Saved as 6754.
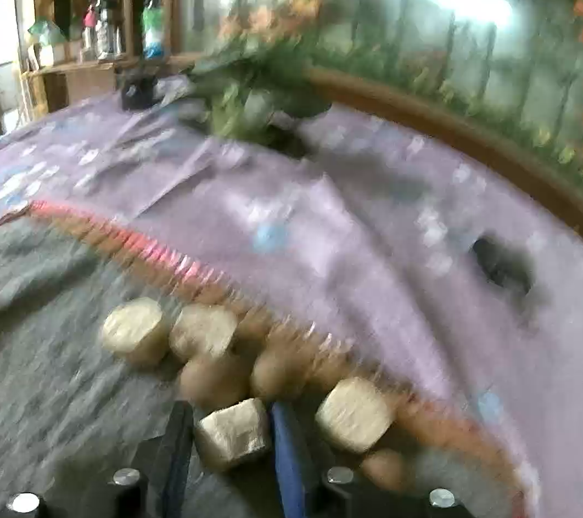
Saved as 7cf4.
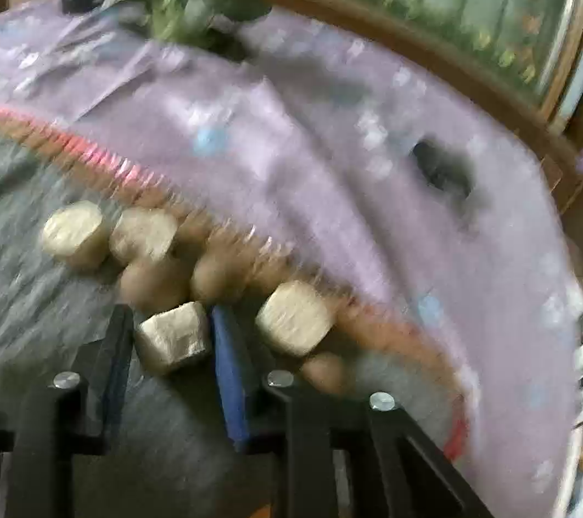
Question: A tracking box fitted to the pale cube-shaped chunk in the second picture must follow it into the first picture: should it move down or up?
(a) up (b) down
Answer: (b)

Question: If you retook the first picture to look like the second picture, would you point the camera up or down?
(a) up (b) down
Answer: (b)

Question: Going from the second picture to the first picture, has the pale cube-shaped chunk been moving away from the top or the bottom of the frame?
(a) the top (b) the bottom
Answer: (a)

